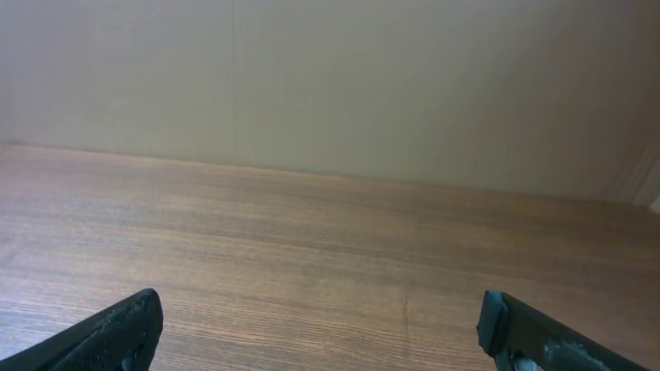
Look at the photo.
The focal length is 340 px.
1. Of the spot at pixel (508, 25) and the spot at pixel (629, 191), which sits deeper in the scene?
The spot at pixel (629, 191).
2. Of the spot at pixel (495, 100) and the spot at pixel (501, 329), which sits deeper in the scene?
The spot at pixel (495, 100).
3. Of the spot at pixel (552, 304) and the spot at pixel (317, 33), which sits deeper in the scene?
The spot at pixel (317, 33).
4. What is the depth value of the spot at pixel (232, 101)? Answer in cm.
60.3 centimetres.
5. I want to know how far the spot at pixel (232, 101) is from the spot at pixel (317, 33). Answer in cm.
19.2 centimetres.
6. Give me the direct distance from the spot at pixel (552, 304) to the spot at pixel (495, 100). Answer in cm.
33.8 centimetres.
